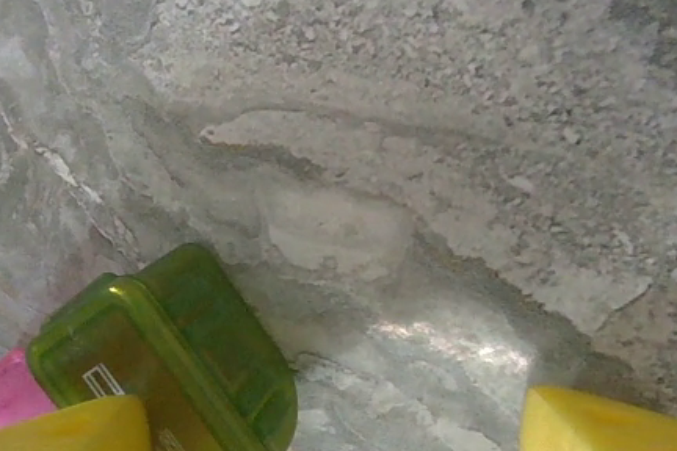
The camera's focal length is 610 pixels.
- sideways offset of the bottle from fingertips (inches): 1.0 to the left
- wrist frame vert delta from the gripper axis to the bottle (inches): 0.5 up
